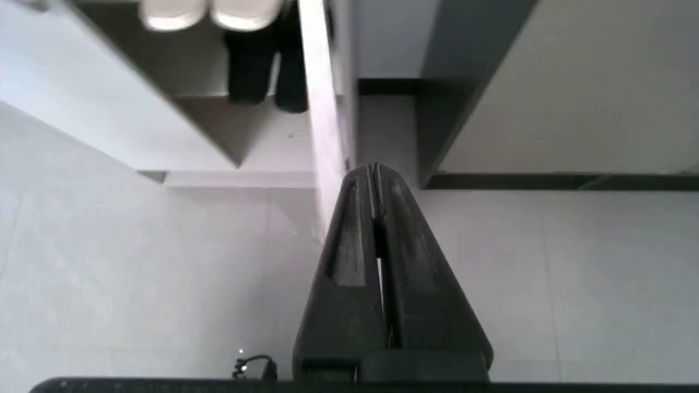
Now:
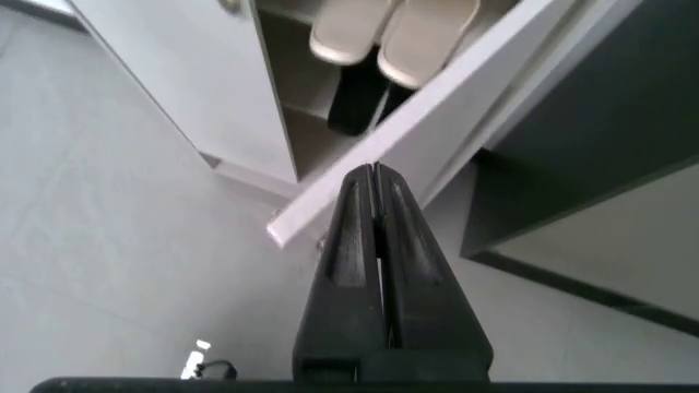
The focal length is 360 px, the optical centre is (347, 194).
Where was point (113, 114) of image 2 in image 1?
[47, 162]
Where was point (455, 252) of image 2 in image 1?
[415, 186]
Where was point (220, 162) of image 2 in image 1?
[166, 174]
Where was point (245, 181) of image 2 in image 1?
[196, 186]
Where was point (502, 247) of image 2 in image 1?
[444, 165]
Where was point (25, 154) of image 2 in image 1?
out of view
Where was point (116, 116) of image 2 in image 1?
[51, 163]
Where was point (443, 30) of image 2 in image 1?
out of view
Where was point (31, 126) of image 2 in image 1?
out of view
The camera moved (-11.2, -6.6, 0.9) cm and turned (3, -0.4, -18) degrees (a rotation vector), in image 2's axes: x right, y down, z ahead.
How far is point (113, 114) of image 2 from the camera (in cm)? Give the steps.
In image 1: (47, 162)
Lens distortion: small
Without the rotation = (47, 162) rotated by (-3, 0.4, 18) degrees = (75, 92)
Shift in x = 75 − 113 = -38 px
Pixels from centre = 75 − 347 = -272 px
Depth = (focal length × move right − pixels from centre × move ahead) ÷ shift = (360 × (-11.2) − (-272) × 0.9) ÷ (-38) = (-4032 − (-244.8)) ÷ (-38) = -3787.2 ÷ (-38) = 99.7 cm
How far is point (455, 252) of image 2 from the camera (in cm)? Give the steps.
In image 1: (415, 186)
Lens distortion: small
Without the rotation = (415, 186) rotated by (-3, 0.4, 18) degrees = (414, 226)
Shift in x = 414 − 455 = -41 px
Pixels from centre = 414 − 347 = 67 px
Depth = (focal length × move right − pixels from centre × move ahead) ÷ shift = (360 × (-11.2) − 67 × 0.9) ÷ (-41) = (-4032 − 60.3) ÷ (-41) = -4092.3 ÷ (-41) = 99.8 cm
